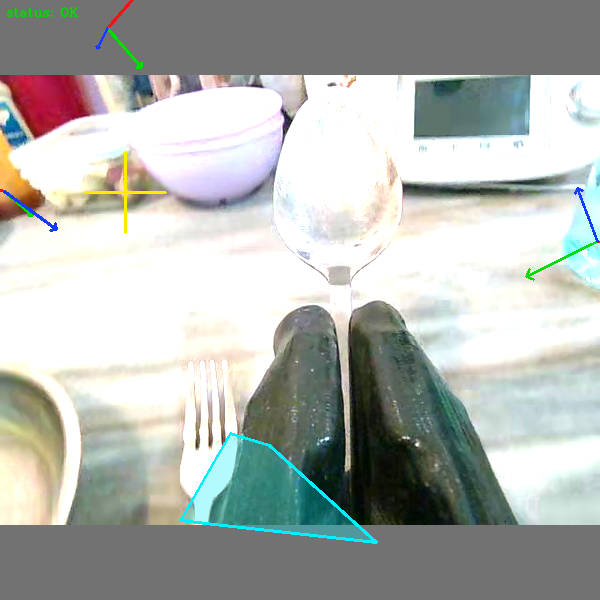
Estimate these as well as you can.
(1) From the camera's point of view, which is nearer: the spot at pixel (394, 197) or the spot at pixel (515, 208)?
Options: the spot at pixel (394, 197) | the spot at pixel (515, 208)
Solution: the spot at pixel (394, 197)
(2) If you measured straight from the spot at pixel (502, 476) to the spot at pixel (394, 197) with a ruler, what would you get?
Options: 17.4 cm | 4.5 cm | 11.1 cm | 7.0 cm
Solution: 11.1 cm
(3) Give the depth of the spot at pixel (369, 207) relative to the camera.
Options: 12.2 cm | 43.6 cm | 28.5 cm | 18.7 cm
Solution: 12.2 cm
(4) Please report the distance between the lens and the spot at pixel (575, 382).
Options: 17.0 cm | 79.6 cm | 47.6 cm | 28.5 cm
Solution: 17.0 cm
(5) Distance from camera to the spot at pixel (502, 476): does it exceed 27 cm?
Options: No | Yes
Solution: No
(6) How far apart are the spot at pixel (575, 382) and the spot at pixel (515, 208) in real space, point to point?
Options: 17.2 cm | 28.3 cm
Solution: 17.2 cm
